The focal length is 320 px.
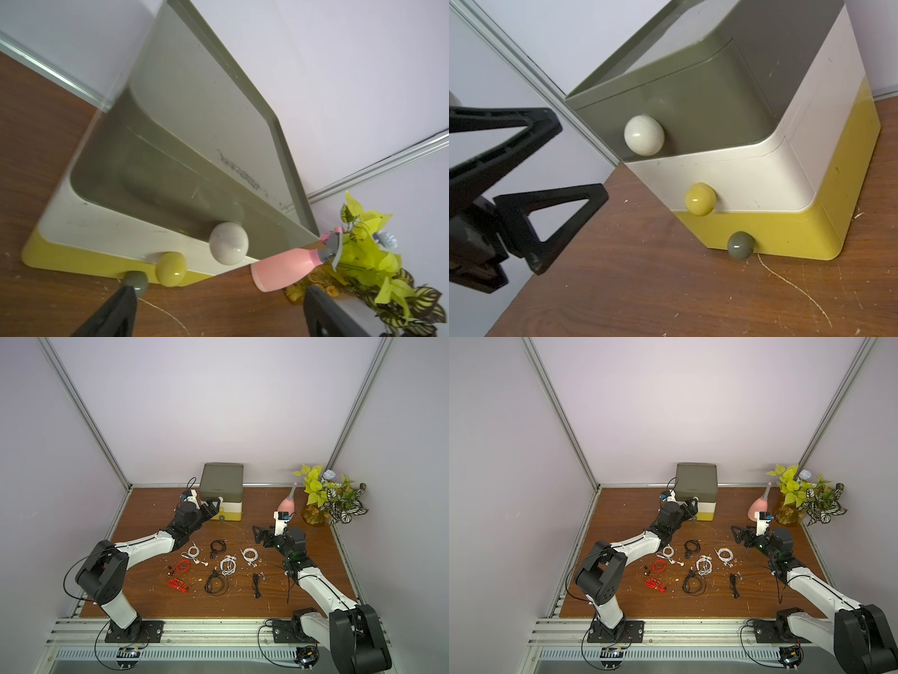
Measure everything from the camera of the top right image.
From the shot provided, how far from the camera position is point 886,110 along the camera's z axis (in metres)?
0.372

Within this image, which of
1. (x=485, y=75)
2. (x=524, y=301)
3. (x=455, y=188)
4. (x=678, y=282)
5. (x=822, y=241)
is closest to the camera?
(x=455, y=188)

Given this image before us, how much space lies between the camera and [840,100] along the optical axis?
0.959 ft

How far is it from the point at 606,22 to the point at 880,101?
1.512 ft

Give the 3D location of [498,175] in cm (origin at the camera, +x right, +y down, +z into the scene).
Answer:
(-9.6, 0.6, 23.3)

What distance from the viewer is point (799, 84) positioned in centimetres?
25.2

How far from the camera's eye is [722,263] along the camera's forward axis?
0.390m

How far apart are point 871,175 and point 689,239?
266mm

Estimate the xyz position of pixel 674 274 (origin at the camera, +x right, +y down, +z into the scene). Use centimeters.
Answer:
(0.3, 13.4, 44.6)

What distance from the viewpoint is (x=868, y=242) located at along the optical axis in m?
0.266

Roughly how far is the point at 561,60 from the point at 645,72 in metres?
0.582

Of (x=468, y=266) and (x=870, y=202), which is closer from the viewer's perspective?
(x=468, y=266)

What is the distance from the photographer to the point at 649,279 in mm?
481

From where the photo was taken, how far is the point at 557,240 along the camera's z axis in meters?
0.309

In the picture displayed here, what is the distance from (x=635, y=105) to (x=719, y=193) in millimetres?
96

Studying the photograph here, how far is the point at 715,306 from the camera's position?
0.353 m

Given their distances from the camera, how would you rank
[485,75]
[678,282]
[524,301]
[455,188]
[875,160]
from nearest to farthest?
[455,188] < [875,160] < [678,282] < [524,301] < [485,75]

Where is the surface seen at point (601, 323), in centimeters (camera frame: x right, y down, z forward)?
(-9.7, 20.6, 49.0)

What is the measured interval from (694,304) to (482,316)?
0.537 m

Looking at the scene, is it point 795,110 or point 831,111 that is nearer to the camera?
point 795,110

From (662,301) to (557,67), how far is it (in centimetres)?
54.1

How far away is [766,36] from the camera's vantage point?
0.231 metres

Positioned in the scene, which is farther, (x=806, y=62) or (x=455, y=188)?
(x=806, y=62)
